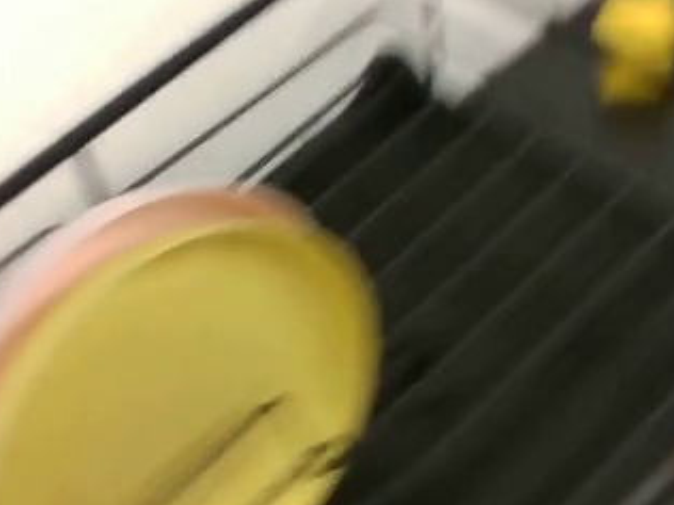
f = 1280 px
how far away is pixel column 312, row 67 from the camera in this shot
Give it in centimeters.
Pixel column 312, row 67 sits about 70 cm away.
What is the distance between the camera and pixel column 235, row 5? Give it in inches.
24 in, roughly.
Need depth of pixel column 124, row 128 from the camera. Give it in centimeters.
The camera is 62 cm from pixel column 124, row 128.
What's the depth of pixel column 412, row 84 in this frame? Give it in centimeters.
74 cm.
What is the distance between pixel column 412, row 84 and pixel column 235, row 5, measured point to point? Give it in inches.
Close to 6 in.
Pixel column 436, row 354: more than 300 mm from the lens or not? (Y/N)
Y
